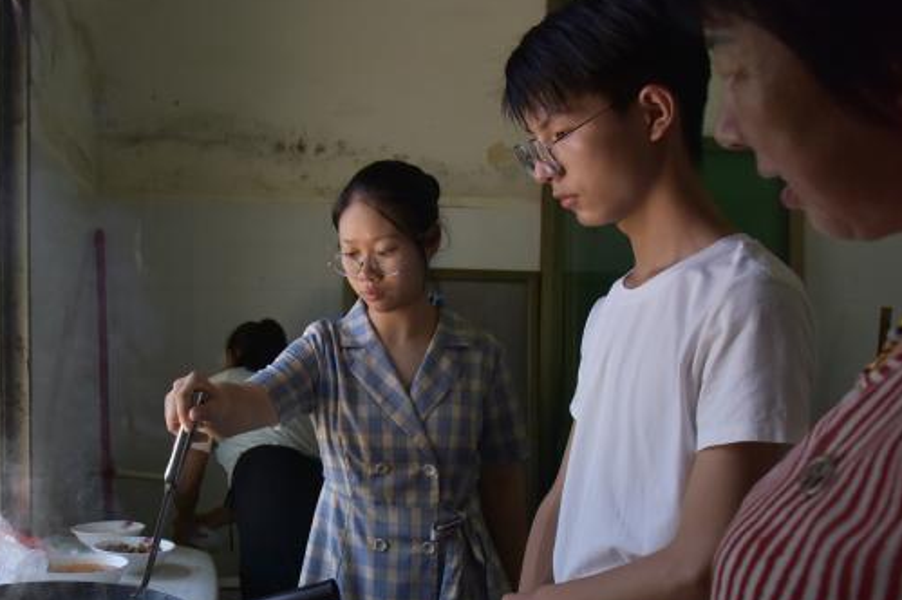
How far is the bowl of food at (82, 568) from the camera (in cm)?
228.5
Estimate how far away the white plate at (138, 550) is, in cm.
254.3
